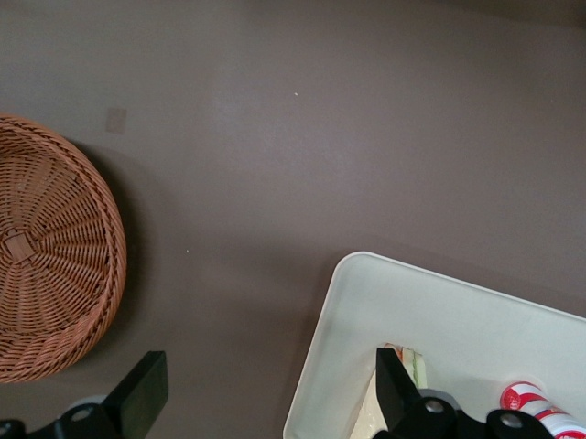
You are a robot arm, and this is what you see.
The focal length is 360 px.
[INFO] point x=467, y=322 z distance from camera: 40.7 centimetres.
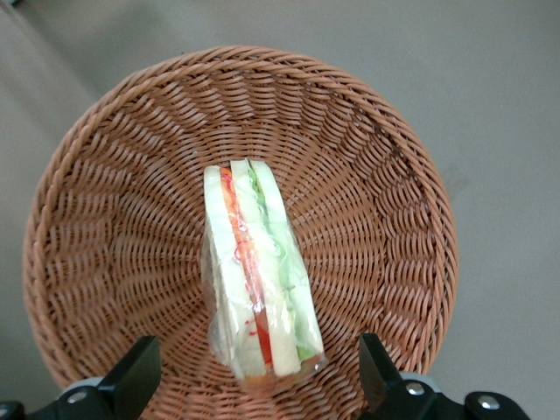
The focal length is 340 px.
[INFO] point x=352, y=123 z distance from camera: 24.7 centimetres.
